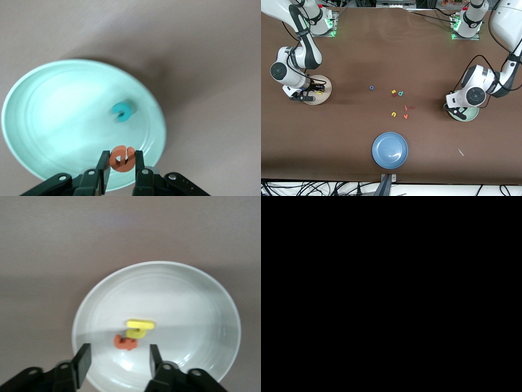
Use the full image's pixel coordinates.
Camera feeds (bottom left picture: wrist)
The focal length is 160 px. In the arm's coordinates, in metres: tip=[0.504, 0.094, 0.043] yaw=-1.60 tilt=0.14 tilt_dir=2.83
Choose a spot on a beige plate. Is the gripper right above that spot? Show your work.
Beige plate: at (184, 306)
Going straight down, the gripper lands at: (124, 332)
Offset right in the picture ≈ 0.075 m
Offset up in the picture ≈ 0.035 m
Picture right, in the arm's axes = (cos(yaw), sin(yaw)) = (cos(-1.60), sin(-1.60)) = (-0.029, -1.000)
Picture up, in the arm's axes = (-sin(yaw), cos(yaw)) = (1.000, -0.029)
Move = offset right · picture right + offset up · picture up = 0.075 · (-0.029, -1.000) + 0.035 · (1.000, -0.029) = (0.033, -0.076) m
Target = tip + move = (0.504, 0.094) + (0.033, -0.076) = (0.537, 0.018) m
Distance to move = √(0.033² + (-0.076)²) = 0.083 m
Lined up (within 0.02 m)? 0.083 ≥ 0.02, so no
